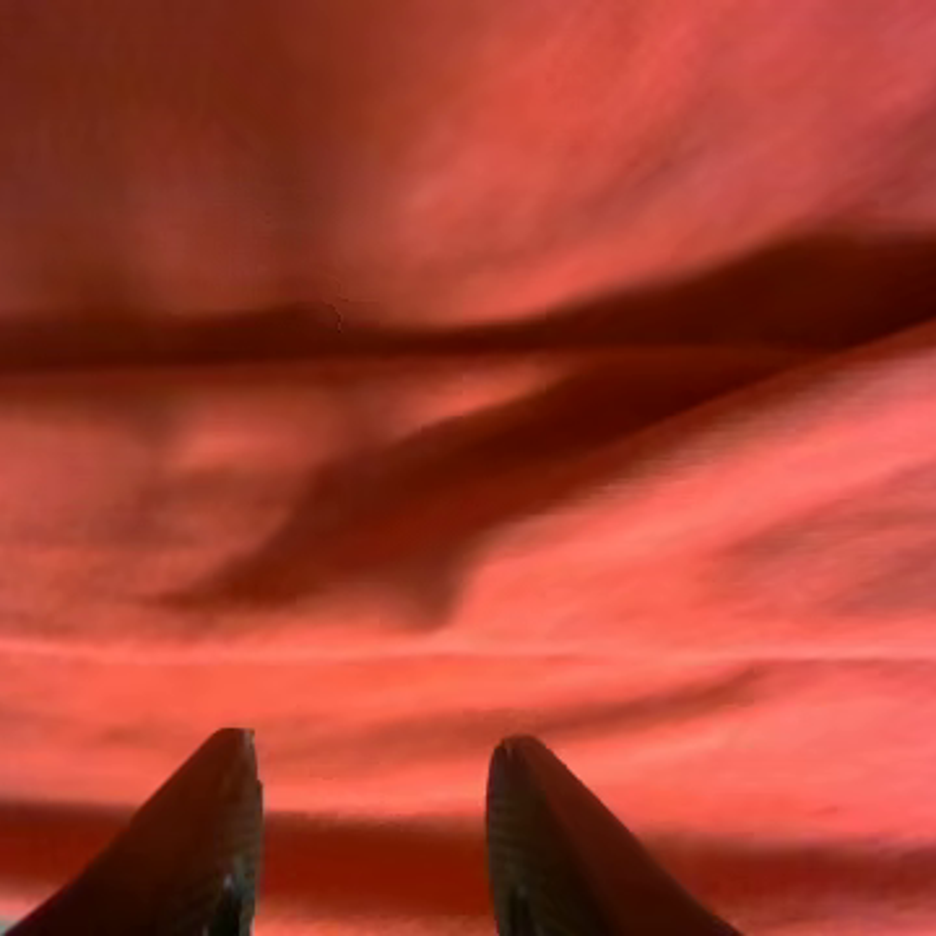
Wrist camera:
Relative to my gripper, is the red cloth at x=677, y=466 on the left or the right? Right.
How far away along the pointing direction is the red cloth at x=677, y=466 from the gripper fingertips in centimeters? About 3.1 centimeters.
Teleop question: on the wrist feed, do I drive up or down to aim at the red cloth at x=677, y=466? Up.
